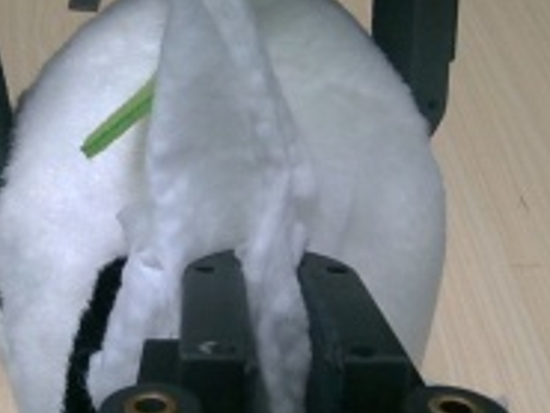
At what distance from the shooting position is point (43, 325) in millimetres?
110

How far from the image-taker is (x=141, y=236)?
99 millimetres

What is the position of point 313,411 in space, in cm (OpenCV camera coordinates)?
(0.5, 2.6, 8.2)

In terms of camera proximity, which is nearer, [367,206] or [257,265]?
[257,265]

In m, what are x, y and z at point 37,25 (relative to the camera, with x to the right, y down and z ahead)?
(-0.167, -0.127, 0.446)

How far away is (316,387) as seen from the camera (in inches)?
3.18

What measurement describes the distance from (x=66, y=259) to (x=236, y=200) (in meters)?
0.033

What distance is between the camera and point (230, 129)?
98 millimetres

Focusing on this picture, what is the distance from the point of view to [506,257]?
1.257 feet

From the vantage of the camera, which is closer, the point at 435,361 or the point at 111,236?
the point at 111,236

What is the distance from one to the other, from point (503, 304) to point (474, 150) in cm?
11.3

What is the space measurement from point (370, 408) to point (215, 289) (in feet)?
0.083

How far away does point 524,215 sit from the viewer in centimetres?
40.5

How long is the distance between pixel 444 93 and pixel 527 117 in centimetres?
34.7

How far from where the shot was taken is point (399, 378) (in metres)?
0.072

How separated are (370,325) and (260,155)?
32 mm

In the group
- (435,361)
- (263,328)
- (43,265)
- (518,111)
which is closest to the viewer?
(263,328)

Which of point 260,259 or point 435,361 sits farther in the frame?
point 435,361

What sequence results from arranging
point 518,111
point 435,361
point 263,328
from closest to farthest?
point 263,328 < point 435,361 < point 518,111

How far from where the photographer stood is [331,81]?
12.1cm

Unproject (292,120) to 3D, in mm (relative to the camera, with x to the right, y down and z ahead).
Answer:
(3, -14, 108)

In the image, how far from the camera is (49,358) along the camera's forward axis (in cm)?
11.2

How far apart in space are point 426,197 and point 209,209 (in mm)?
48
